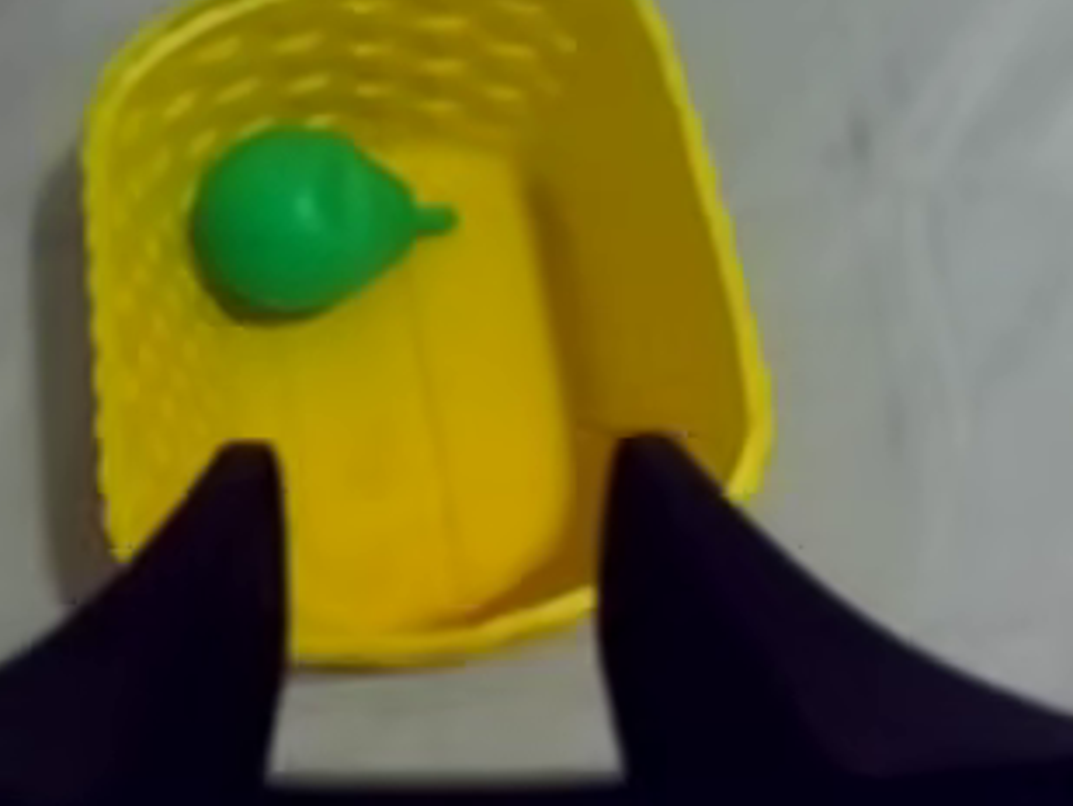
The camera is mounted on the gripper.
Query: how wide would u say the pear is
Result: Around 7.7 cm across.
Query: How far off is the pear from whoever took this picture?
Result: Its depth is about 48.2 cm.
